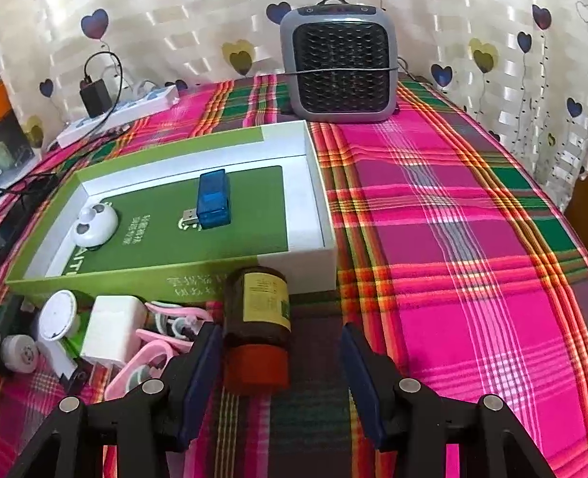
> Please tell me whether the spot at x=520, y=205 or the spot at x=451, y=308 is farther from the camera.
spot at x=520, y=205
> Quick one: depth of the plaid-cloth worktop near x=472, y=231, in inches? Just the number.
7.1
> Is the spot at x=435, y=459 at a shallower depth than the spot at x=464, y=190? Answer yes or no.
Yes
> Tell me the distance from the camera to the spot at x=355, y=315. [inches] Just the number.
5.8
> Tell me the distance from the camera to the spot at x=30, y=331. [inches] Just the number.
5.5
> Guess how far the spot at x=490, y=239 is from the lens. [inches] Just the number.
6.8
